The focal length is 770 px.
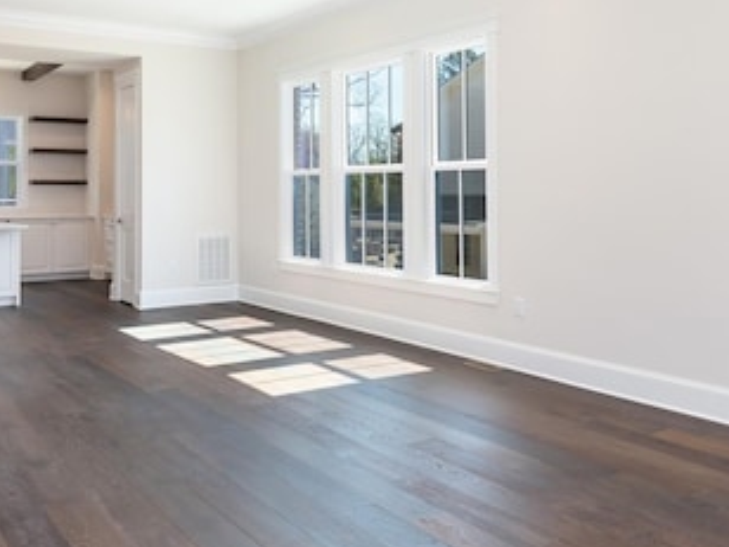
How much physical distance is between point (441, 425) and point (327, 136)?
11.2 ft

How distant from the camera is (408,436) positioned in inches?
145

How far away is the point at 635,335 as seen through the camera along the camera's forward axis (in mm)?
4320

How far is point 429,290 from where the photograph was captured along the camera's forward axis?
18.4ft

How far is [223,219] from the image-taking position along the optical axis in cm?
792

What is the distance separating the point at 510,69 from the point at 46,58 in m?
4.58

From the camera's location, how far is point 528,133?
4.79 m

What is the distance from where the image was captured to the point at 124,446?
348 cm

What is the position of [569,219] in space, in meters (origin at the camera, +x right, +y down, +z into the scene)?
(1.19, -0.33, 4.61)

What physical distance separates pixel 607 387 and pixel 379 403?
1.29 m

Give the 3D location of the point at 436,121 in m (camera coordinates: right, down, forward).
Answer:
(0.52, -1.12, 5.58)

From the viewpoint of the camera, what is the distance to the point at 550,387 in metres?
4.60

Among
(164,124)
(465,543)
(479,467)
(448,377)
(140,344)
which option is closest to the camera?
(465,543)

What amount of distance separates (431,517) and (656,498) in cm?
86

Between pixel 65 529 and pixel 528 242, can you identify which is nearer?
pixel 65 529

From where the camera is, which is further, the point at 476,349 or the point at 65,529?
the point at 476,349

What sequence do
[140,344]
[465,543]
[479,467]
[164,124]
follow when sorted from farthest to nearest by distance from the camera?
[164,124] > [140,344] > [479,467] > [465,543]

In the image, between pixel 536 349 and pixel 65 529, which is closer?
pixel 65 529

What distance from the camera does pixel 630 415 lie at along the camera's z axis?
4.05 meters

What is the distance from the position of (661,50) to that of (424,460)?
2452 mm

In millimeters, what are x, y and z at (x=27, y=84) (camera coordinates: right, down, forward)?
(-4668, -2618, 10131)

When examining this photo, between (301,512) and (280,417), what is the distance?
114 cm

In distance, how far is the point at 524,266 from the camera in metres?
4.90
